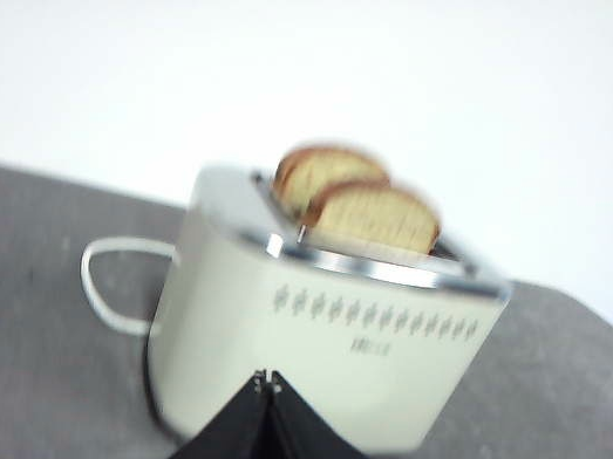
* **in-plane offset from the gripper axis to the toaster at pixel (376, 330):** Right: 0.078 m, down: 0.092 m.
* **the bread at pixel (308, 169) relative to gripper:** Right: 0.032 m, up: 0.011 m, forward: 0.288 m.
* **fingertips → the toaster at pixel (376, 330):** 0.254 m.
